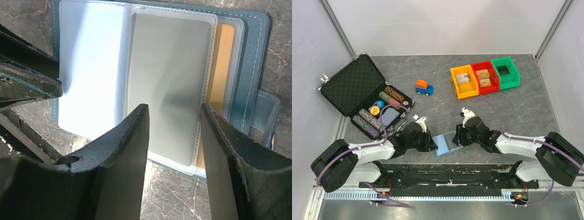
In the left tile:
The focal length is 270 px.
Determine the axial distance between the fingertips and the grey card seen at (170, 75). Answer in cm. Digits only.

2.3

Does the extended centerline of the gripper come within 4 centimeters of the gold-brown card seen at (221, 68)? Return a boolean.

True

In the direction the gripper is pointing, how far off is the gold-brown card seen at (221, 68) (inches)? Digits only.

0.7

